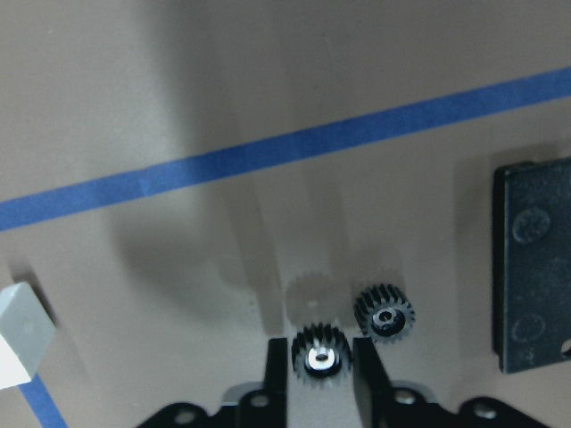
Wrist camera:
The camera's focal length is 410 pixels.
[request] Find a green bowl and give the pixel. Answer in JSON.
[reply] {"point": null}
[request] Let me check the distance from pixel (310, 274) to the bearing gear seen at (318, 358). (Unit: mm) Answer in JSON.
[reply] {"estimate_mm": 33}
